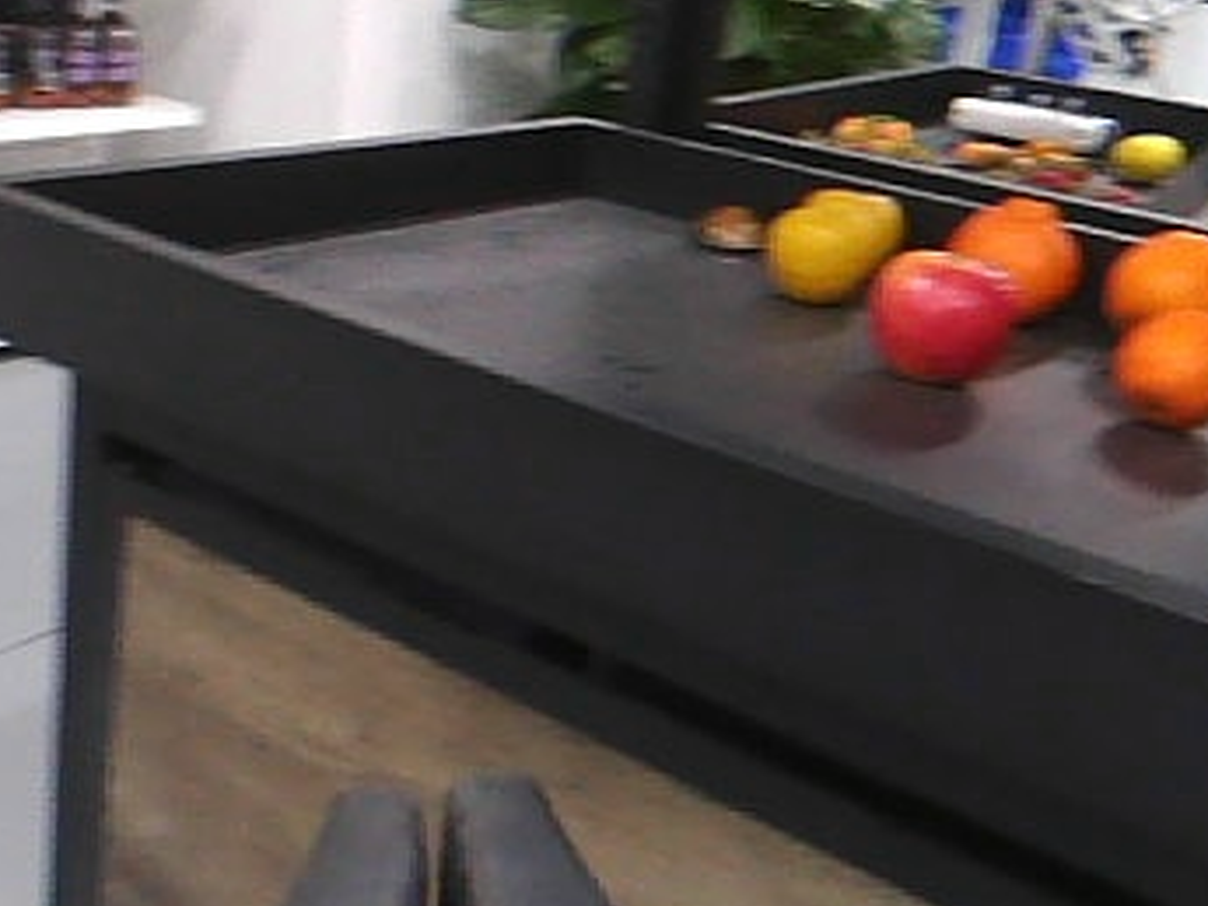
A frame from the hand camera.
Estimate depth: the dark red apple at (947, 306). Give it in cm.

roughly 114.9 cm

width of the dark red apple at (947, 306) (cm)?

roughly 9.1 cm

